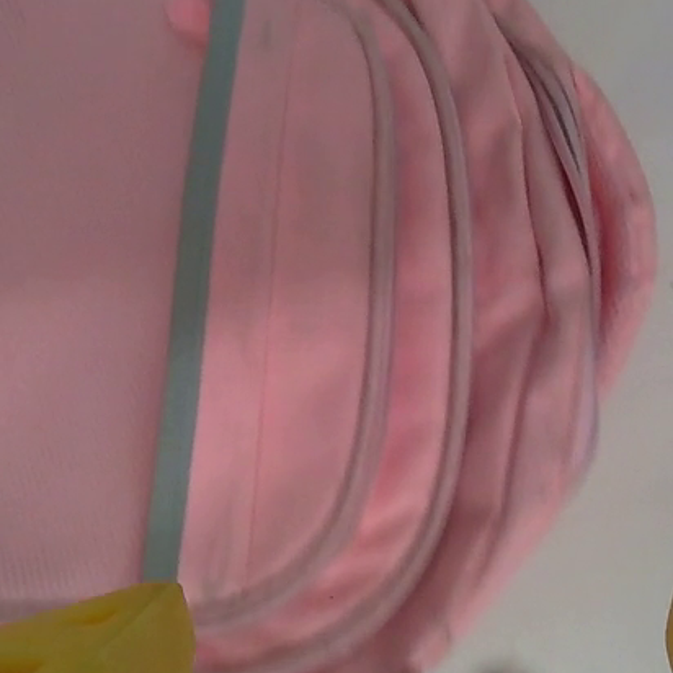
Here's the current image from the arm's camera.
Prompt: Is the target, the bag at [281, 258], left or right of where the fingers are?
Response: Left, I think.

Prompt: Please estimate how far the bag at [281, 258] lies ahead of the gripper tips along its pointing axis. Answer in inches.
Response: Still 4.7 inches.

Prompt: Homework: in the wrist camera image, how far above or below the gripper axis is the bag at [281, 258] (inches)?
Response: 0.7 inches up.

